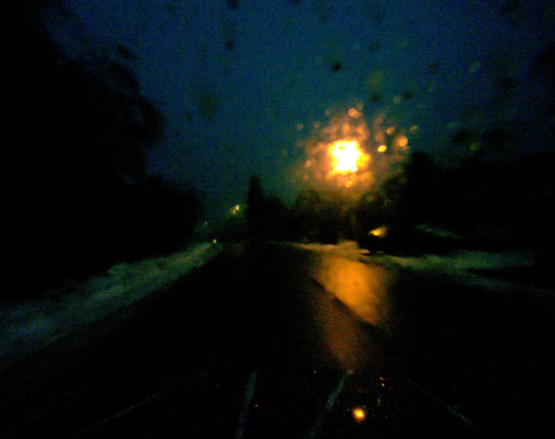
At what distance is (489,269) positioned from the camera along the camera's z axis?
10110 millimetres

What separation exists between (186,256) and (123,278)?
7.92m

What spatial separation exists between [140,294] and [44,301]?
6.77ft

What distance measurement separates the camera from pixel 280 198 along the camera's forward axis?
59.6m

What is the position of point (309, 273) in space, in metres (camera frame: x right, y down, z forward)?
(1.15, 1.97, 10.16)

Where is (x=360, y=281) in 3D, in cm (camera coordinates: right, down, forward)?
(249, 186, 856)

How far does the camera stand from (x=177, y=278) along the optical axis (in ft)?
29.6

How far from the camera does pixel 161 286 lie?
7920 mm

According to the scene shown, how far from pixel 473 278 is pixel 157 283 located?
9.45 meters

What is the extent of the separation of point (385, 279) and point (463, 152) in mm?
8508

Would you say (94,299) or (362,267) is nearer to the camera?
(94,299)

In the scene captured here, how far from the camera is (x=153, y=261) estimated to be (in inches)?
538

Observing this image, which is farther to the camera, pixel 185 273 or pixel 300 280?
pixel 185 273

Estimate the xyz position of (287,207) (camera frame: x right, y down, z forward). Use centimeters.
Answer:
(232, -261, 6352)

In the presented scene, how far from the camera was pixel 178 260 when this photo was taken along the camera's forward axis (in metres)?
14.0

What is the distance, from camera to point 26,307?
5.60 m

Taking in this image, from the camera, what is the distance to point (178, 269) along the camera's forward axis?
1153 cm

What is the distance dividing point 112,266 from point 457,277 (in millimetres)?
11506

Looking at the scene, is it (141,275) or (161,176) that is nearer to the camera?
(141,275)

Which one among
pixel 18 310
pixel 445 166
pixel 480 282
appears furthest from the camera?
pixel 480 282

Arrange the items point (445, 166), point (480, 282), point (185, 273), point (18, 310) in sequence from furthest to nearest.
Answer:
point (185, 273) → point (480, 282) → point (18, 310) → point (445, 166)

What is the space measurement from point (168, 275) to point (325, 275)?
5.62 metres

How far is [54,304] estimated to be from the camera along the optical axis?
19.3ft
